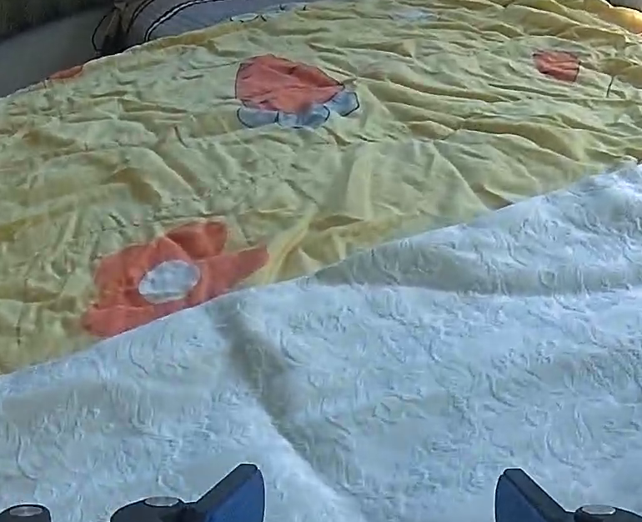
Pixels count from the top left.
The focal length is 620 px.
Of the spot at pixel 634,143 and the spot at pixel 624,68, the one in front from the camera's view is the spot at pixel 634,143.
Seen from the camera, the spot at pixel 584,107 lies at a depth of 0.453 m.
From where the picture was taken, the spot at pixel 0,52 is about 1.265 m away.
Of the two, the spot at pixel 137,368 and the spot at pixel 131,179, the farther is the spot at pixel 131,179.
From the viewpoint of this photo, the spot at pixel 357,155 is 0.404 m away.
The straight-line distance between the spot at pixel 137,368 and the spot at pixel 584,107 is 0.388 m.
